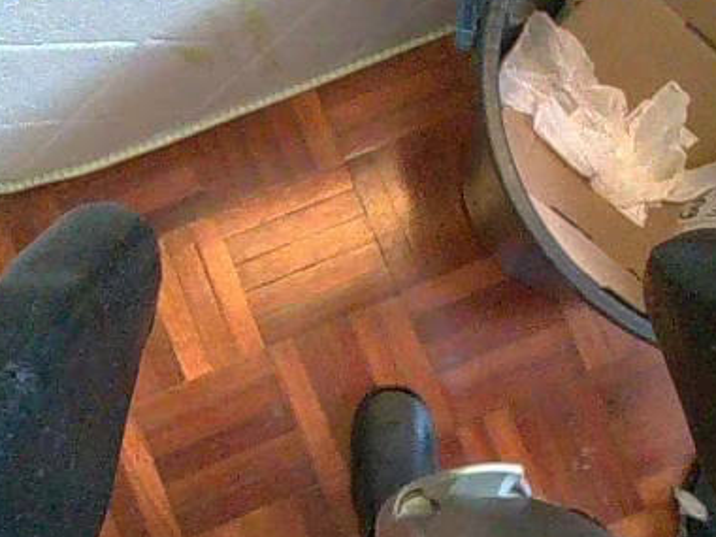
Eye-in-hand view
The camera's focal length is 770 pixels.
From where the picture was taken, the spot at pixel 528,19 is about 512 mm away.
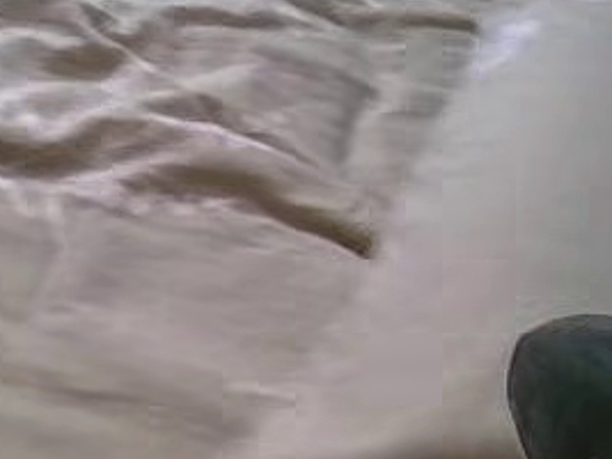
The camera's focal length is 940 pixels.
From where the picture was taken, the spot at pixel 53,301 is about 382 mm away.
